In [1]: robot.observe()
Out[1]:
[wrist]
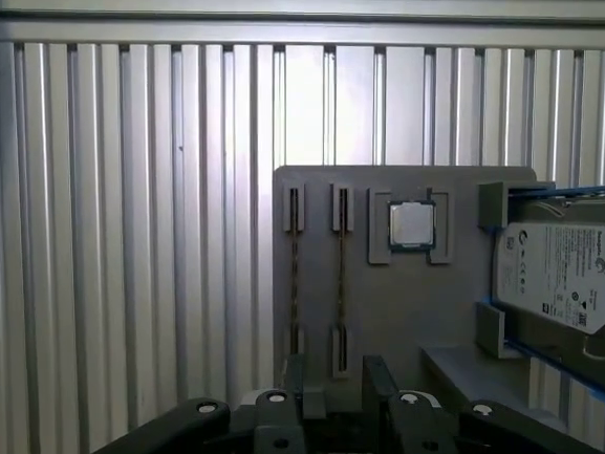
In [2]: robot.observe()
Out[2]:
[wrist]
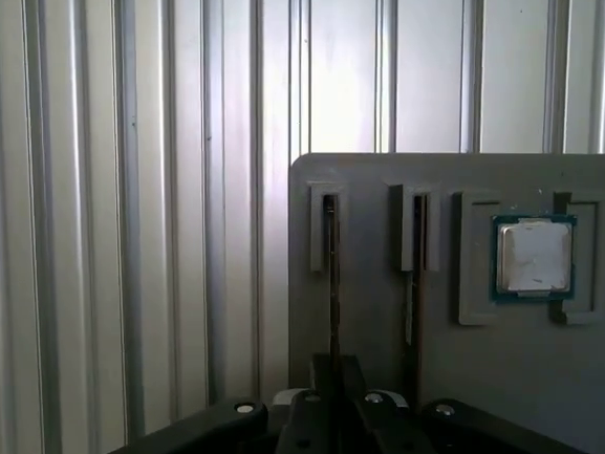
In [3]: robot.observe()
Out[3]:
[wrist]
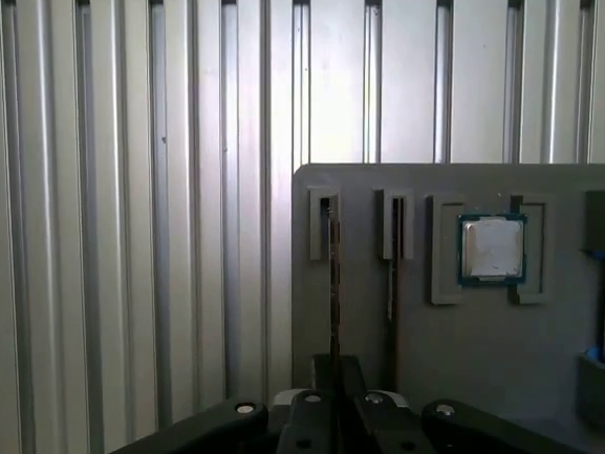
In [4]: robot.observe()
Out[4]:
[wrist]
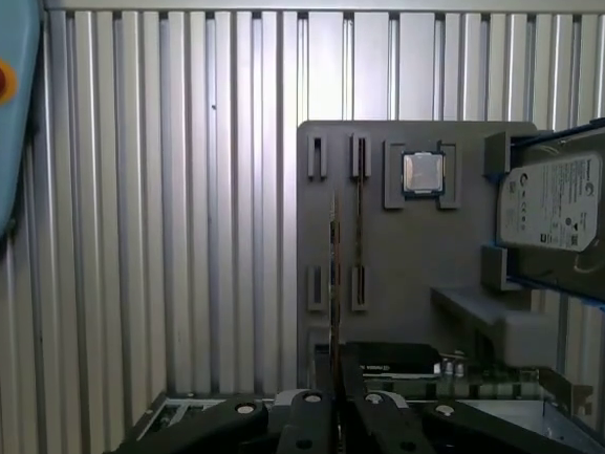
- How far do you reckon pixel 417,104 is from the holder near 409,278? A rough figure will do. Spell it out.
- six inches
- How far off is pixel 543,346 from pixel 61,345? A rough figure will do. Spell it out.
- fifteen inches
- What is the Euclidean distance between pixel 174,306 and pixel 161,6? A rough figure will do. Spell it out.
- ten inches
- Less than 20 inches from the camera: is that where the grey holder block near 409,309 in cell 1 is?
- yes
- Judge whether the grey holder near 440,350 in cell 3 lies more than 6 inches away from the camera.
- yes
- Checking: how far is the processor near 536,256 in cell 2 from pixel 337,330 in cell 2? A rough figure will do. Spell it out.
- four inches
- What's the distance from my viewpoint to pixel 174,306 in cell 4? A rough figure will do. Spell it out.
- fourteen inches
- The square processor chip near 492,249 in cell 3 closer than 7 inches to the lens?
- no
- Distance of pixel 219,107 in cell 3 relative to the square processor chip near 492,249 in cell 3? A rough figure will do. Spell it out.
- six inches
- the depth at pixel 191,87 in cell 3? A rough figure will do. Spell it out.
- nine inches
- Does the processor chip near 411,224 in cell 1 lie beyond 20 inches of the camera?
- no
